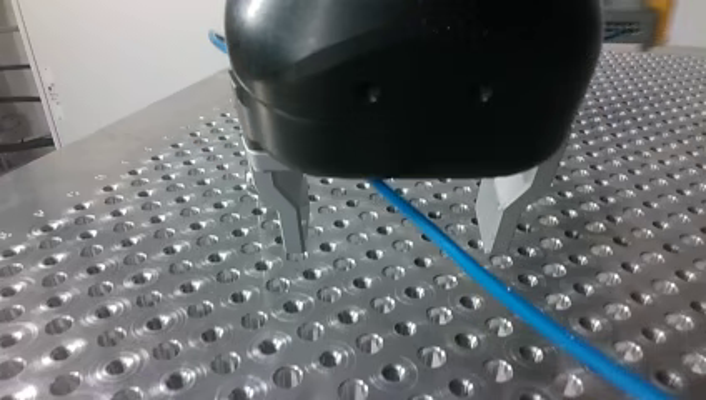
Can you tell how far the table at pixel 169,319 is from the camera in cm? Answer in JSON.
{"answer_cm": 17.1}
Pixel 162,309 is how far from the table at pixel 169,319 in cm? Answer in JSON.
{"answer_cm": 0.6}
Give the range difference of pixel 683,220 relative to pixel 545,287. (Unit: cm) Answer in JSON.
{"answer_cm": 4.9}
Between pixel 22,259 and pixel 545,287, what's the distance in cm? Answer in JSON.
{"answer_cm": 20.3}
